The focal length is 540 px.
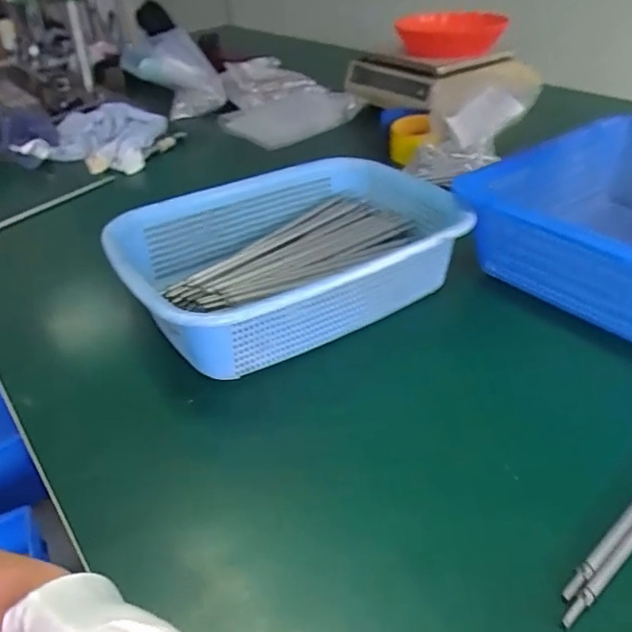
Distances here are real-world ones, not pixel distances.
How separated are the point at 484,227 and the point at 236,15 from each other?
206.6 centimetres

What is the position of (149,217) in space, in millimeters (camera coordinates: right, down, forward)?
(-170, -101, 555)

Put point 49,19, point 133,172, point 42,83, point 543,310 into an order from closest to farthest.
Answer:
point 543,310, point 133,172, point 42,83, point 49,19

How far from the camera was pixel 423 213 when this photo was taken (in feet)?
1.985

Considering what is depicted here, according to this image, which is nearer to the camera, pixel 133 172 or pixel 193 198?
pixel 193 198

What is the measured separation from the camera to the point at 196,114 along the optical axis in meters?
1.008

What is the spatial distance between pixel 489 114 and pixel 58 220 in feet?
2.084

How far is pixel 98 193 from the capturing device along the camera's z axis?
0.771 meters

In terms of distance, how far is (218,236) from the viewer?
1.974 feet

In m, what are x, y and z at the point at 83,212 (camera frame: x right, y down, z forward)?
(-0.319, -0.143, 0.745)

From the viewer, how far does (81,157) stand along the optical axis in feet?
2.793

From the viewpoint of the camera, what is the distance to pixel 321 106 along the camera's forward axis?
3.236 feet

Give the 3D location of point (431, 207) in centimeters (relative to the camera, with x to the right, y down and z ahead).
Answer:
(12.8, -12.1, 60.2)

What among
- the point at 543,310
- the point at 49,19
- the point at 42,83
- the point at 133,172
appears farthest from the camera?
the point at 49,19

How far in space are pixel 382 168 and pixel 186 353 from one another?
33.5cm

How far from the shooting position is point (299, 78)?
105.7 centimetres

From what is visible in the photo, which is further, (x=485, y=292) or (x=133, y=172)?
(x=133, y=172)

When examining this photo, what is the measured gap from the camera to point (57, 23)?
45.13 inches

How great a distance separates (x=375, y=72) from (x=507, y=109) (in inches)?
10.76

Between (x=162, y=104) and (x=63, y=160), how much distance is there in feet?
0.891

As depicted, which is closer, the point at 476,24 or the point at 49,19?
the point at 476,24

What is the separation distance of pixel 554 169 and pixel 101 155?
2.145 feet

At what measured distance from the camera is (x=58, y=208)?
732 mm
